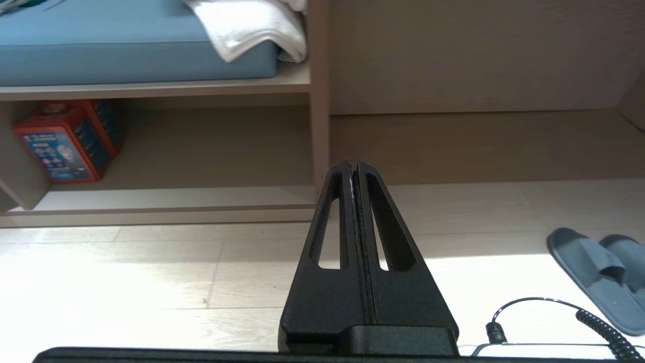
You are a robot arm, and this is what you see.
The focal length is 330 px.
### Can you see a pale floor? Write 1 for yes and 0 for no.
1

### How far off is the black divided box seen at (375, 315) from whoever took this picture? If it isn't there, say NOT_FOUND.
NOT_FOUND

### Let me know whether the spot at (563, 30) is farther from the camera than 2 m. Write 1 for yes and 0 for no.
0

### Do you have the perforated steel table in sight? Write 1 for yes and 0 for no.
0

